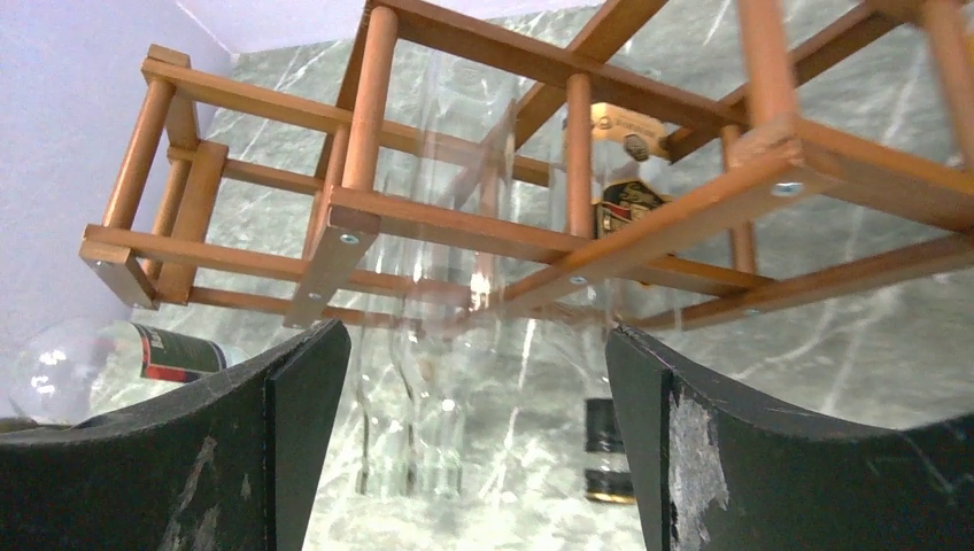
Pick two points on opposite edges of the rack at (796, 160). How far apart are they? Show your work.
Actual size ≈ 14.7 cm
Edges: (527, 37), (527, 316)
Size in the image = 316 - 37 = 279 px
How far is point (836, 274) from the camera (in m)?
0.217
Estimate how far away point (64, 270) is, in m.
0.552
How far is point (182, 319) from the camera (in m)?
0.556
